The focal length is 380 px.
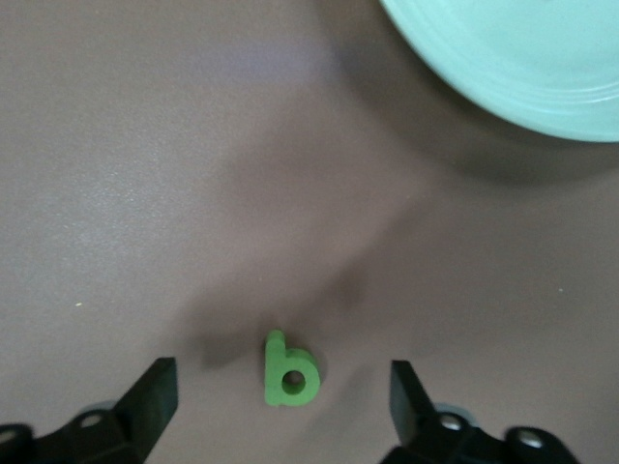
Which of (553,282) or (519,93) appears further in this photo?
(553,282)

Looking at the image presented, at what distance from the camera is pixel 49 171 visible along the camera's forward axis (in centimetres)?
15.2

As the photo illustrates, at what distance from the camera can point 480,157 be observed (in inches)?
6.26

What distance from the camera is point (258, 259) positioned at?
0.162m

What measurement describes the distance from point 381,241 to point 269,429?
0.341ft

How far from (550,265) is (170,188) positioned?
0.172 m

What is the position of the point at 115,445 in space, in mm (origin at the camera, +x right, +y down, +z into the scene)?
(-51, 55, 96)

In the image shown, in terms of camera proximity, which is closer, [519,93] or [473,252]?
[519,93]

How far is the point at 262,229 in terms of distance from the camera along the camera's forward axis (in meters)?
0.160

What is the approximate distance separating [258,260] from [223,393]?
6.6 cm

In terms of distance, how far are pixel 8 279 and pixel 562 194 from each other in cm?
24.3

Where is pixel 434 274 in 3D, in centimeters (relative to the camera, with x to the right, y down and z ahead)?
(5.5, 1.8, 16.8)

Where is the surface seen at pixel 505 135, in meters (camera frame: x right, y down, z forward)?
(0.082, -0.042, 0.158)

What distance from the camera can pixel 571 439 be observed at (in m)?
0.187

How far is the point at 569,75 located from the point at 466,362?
13.1 cm

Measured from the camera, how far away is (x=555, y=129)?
0.132 m

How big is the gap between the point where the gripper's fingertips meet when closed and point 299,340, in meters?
0.014

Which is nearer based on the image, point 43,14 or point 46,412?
point 43,14

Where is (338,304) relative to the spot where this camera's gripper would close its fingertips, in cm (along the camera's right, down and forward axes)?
(2.3, -2.8, 0.4)

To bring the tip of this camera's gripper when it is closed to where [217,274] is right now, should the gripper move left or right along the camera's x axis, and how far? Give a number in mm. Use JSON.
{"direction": "left", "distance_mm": 30}

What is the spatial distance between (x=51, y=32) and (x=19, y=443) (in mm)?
143

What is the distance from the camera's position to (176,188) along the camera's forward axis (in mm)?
155

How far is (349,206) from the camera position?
160 millimetres

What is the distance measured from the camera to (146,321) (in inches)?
6.45

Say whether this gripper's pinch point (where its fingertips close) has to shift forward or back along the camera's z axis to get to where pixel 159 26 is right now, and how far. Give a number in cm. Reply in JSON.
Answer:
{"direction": "back", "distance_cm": 1.9}
